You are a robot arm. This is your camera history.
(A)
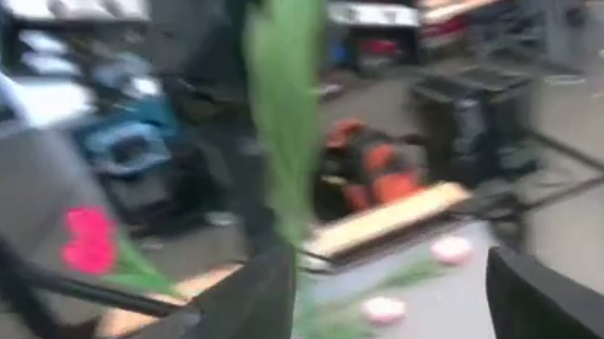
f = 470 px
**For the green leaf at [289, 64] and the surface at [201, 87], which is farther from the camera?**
the surface at [201, 87]

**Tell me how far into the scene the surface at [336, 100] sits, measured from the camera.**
13.5 ft

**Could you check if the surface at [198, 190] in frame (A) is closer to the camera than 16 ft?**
yep

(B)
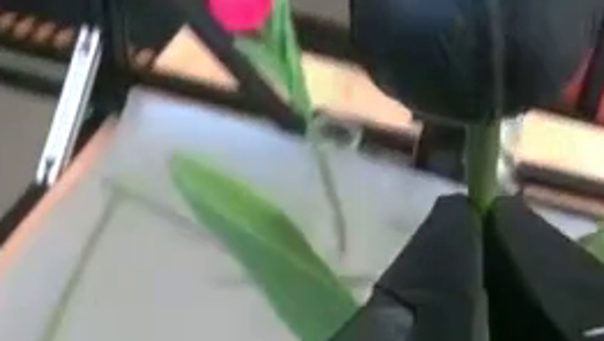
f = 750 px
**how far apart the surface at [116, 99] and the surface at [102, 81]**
0.1 ft

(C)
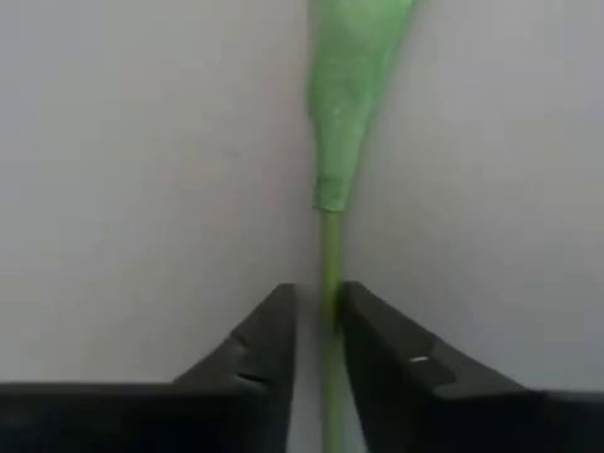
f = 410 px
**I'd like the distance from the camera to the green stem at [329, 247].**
0.3 ft

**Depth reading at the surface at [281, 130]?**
0.3 ft

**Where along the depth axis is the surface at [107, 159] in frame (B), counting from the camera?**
2.6 ft

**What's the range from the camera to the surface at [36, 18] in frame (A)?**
0.6 ft

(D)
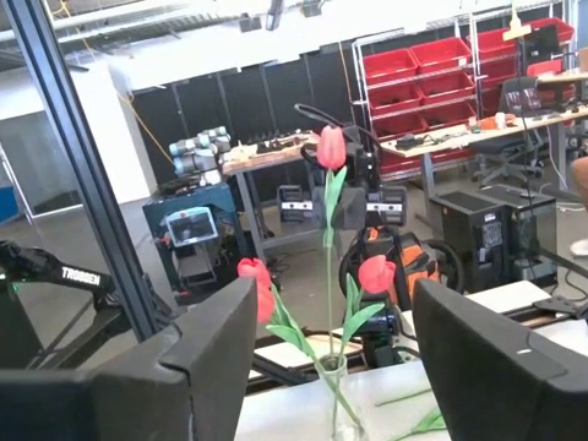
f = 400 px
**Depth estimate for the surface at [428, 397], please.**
2.0 ft

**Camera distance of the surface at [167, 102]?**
13.0 ft

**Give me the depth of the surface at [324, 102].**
12.8 ft

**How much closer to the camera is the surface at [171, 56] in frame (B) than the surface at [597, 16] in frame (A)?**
9.9 ft

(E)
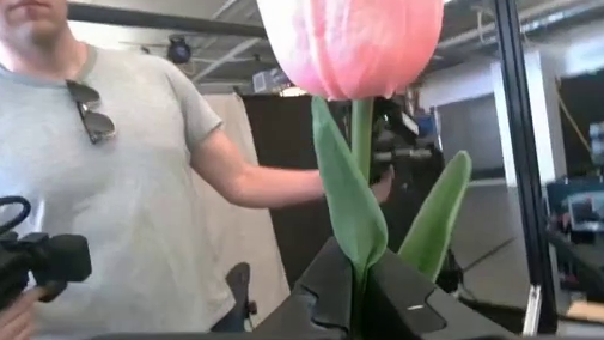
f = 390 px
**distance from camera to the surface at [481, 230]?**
13.6 ft

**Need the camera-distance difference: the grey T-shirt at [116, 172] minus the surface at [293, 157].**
-6.0 ft

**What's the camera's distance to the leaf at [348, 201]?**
0.3 ft

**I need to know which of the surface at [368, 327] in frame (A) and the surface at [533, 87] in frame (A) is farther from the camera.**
the surface at [533, 87] in frame (A)

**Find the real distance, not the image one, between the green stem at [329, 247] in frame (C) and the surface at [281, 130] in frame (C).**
0.1 ft

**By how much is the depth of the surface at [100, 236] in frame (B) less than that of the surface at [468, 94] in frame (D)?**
9.8 ft

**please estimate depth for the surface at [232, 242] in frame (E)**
7.0 ft

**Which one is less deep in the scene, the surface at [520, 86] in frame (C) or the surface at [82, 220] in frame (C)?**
the surface at [520, 86] in frame (C)

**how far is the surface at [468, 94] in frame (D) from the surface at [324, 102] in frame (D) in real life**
4.5 ft

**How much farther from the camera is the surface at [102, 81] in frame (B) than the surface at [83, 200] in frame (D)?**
0.8 ft

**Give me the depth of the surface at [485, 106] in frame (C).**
0.3 ft

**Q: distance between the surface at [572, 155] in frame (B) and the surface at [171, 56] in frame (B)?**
1.6 ft

